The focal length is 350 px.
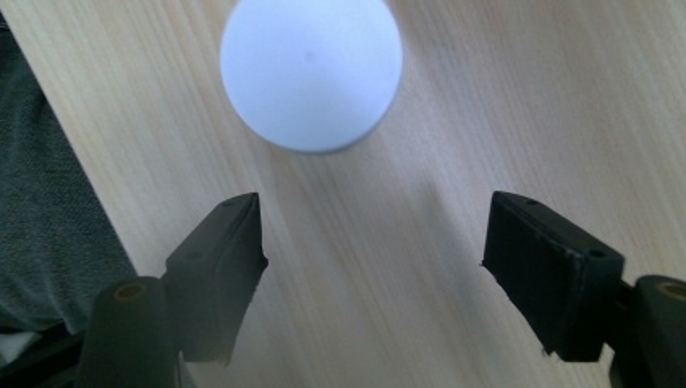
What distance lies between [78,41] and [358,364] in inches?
6.47

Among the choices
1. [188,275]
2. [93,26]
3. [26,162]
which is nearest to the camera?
[188,275]

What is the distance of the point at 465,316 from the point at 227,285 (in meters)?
0.103

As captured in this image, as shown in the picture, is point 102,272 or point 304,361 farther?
point 102,272

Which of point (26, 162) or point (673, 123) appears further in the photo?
point (26, 162)

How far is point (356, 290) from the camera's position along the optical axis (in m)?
0.139

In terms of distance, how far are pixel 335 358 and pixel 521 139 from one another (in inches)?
4.41

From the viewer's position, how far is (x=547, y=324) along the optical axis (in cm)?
7.5

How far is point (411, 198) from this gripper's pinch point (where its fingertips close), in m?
0.029

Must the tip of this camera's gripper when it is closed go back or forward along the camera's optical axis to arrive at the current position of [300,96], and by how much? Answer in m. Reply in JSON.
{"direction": "back", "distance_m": 0.034}

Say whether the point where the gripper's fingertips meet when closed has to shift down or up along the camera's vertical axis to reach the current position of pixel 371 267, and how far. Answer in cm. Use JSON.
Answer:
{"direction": "down", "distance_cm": 2.2}

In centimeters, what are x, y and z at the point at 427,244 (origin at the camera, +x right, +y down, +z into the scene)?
(3.3, 2.0, 13.6)

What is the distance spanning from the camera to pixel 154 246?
0.452 feet

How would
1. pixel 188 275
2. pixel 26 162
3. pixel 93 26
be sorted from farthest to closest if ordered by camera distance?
pixel 26 162 > pixel 93 26 > pixel 188 275

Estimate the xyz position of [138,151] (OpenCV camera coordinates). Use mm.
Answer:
(-78, -16, 134)

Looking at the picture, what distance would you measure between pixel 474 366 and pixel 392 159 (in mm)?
90

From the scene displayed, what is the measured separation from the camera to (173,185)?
13.5 centimetres

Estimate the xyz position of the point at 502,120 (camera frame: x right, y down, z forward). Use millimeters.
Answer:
(60, -27, 131)

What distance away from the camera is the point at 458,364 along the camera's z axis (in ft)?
0.465

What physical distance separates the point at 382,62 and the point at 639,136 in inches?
4.54

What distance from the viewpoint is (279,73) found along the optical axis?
0.078m

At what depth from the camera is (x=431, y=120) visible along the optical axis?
0.430 feet

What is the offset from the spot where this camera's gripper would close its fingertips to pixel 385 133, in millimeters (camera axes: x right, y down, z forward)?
(7, -29, 20)

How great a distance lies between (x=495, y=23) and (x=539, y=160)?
53 millimetres

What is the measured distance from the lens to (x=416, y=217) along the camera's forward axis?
135 mm

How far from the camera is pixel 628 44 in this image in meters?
0.127

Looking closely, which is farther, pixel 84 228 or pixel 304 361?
pixel 84 228
